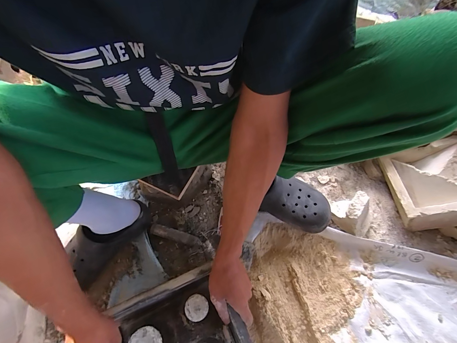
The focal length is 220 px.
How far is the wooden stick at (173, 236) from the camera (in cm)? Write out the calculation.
Endpoints: (150, 227), (202, 244)
Real span: about 14.2 cm
Span in pixels = sqrt((202 - 150)^2 + (244 - 227)^2) = 55 px
Depth = focal length * real span / span in pixels = 220 * 14.2 / 55 = 56.8 cm
